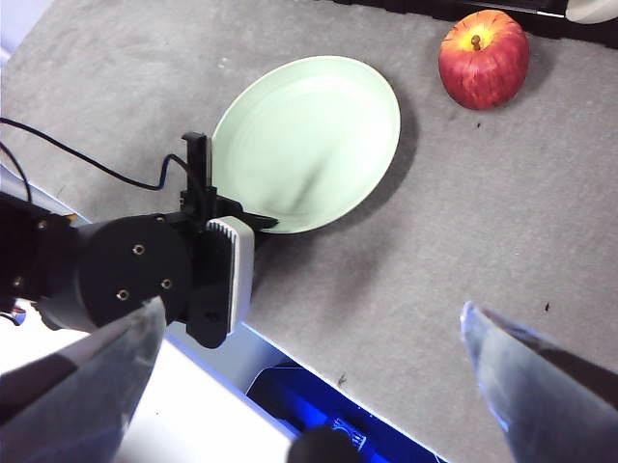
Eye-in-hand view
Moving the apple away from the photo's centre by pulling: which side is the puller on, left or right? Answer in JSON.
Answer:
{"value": "right"}
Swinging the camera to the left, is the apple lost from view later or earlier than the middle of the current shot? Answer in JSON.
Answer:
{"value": "earlier"}
